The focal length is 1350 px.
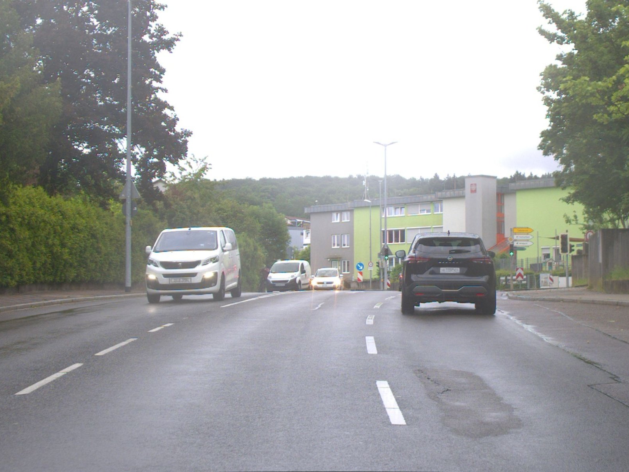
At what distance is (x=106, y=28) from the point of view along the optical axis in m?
51.3

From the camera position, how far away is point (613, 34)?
134 feet

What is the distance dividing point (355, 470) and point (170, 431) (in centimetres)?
186

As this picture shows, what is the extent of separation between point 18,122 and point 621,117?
742 inches

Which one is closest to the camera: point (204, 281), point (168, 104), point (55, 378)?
point (55, 378)

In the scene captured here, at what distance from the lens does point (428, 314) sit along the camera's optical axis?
25.3 m

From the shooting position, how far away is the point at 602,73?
3938 cm

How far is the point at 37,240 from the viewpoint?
1578 inches

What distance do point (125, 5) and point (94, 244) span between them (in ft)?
36.3

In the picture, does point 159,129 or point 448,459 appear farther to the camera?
point 159,129

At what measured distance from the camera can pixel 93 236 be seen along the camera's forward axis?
4603 cm

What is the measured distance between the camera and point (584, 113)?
132 ft

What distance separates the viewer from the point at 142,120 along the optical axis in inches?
2052

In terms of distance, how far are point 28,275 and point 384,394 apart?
2852 centimetres

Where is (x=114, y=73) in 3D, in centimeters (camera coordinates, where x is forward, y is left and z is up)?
(5002, 741, 600)

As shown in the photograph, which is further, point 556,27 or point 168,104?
point 168,104

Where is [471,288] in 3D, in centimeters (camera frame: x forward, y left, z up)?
(2514, -293, -97)

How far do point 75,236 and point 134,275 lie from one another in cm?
841

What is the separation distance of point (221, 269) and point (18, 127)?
6.41 metres

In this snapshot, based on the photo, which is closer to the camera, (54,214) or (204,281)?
(204,281)

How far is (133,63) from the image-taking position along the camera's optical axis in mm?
50841

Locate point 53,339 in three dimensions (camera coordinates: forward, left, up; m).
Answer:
(19.05, 3.69, -1.45)

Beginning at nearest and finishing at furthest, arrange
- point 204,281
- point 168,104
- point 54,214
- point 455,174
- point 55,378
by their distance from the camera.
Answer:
point 55,378 → point 455,174 → point 204,281 → point 54,214 → point 168,104
